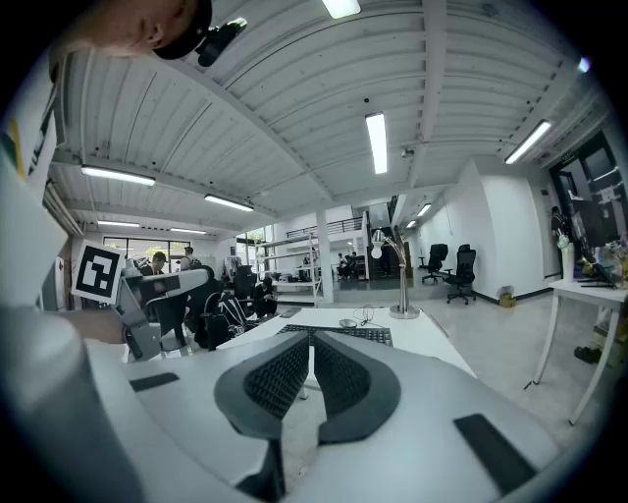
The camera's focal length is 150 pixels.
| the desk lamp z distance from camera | 26 inches. |
